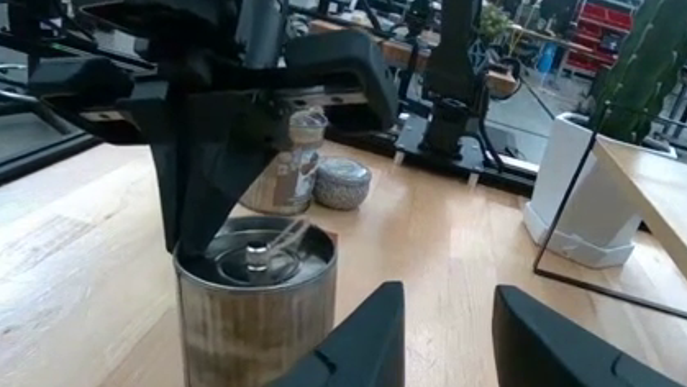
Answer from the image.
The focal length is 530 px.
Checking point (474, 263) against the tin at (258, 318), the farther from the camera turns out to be point (474, 263).
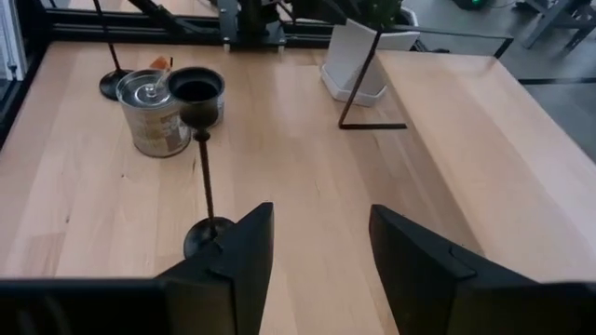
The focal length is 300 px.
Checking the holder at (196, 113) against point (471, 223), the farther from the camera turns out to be point (471, 223).
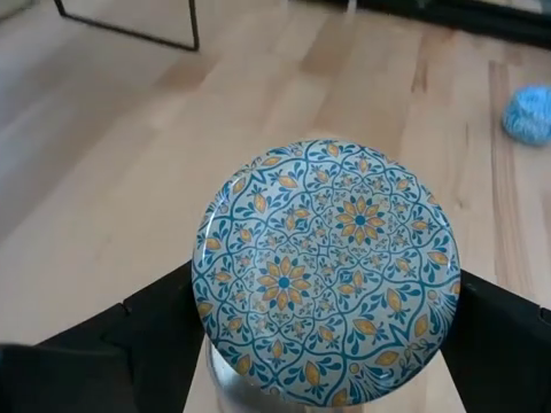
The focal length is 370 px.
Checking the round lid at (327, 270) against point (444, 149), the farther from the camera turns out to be point (444, 149).
